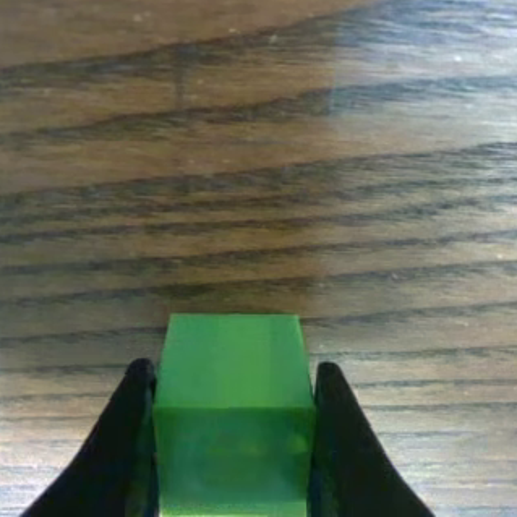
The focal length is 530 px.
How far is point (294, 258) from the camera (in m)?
0.10
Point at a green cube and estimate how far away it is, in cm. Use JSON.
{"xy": [234, 409], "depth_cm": 8.3}
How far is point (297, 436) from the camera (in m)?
0.08
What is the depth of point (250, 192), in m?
0.10
